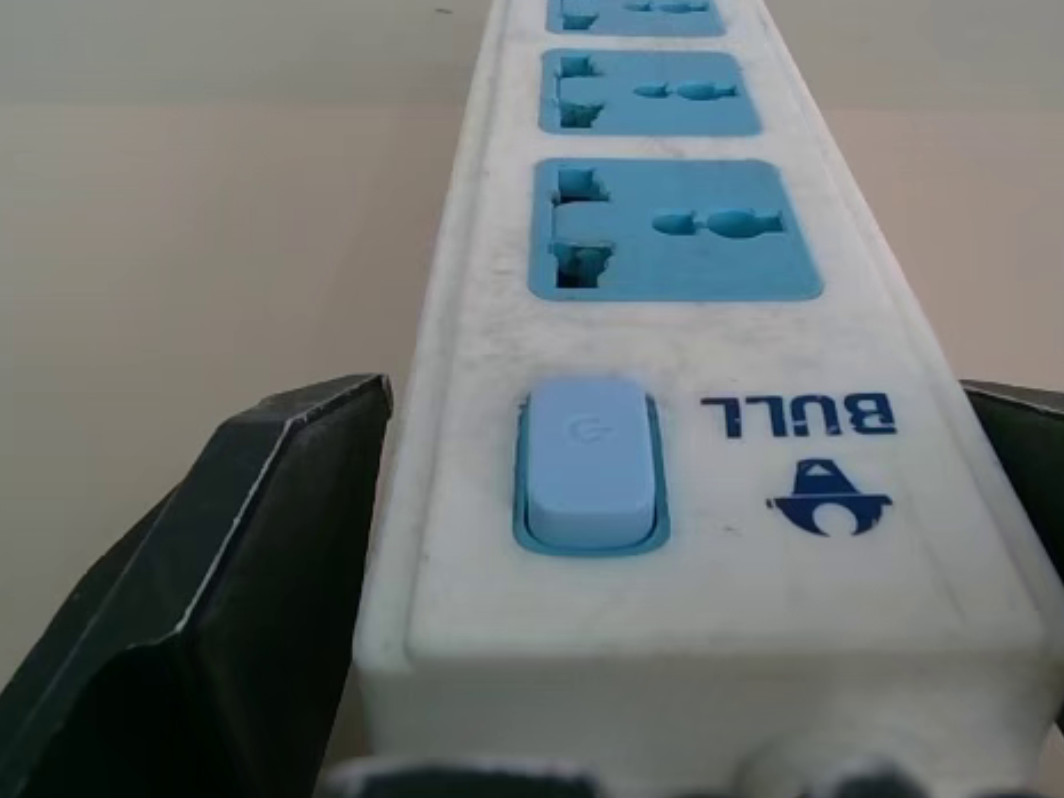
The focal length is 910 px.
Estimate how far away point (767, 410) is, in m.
0.08
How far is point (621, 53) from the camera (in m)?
0.15
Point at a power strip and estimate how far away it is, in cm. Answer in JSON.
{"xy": [708, 545], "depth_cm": 7.2}
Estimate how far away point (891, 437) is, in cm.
8.0
